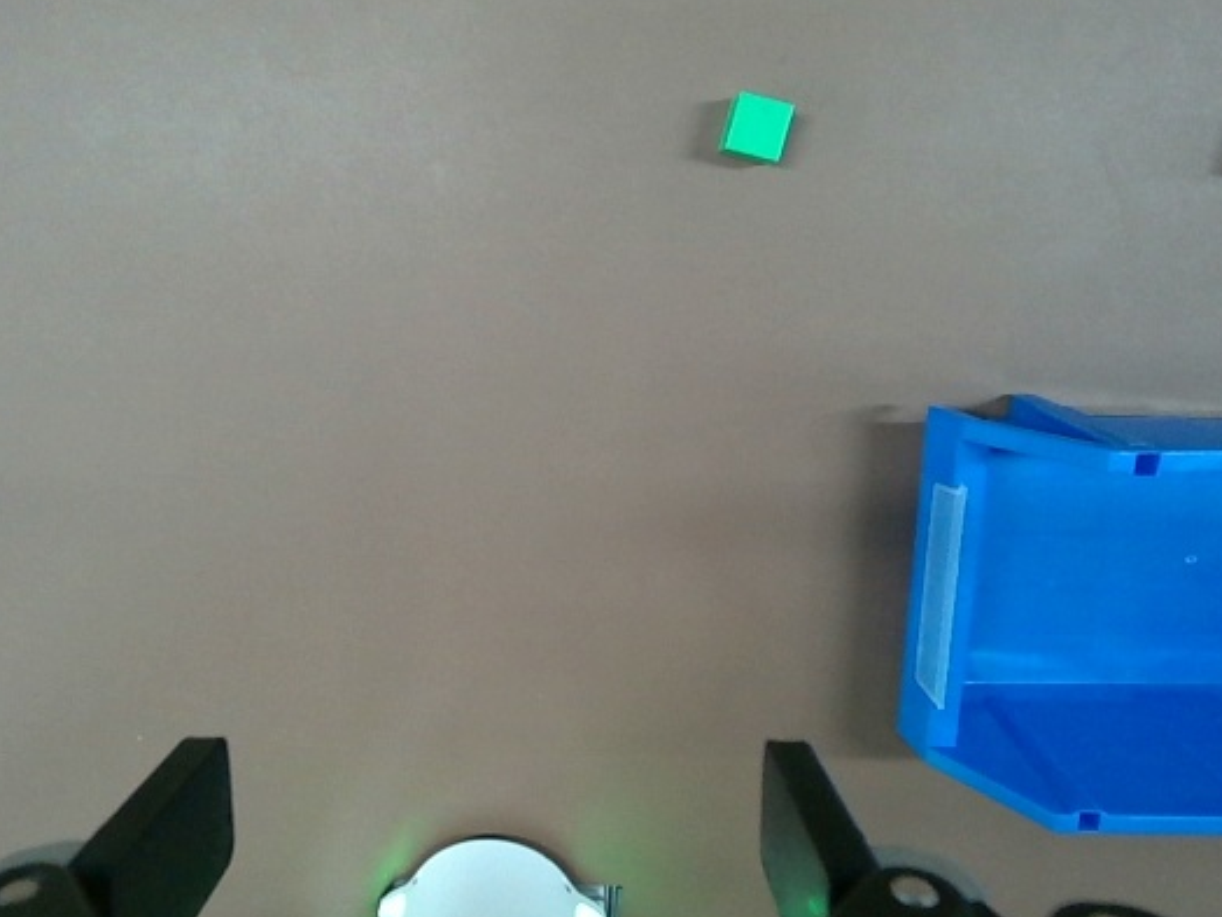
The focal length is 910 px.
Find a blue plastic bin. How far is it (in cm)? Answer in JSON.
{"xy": [1099, 675], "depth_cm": 67.4}
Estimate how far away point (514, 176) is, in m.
0.606
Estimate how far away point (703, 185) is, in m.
0.603
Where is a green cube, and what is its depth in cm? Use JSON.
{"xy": [759, 127], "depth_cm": 56.4}
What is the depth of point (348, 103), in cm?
59.9
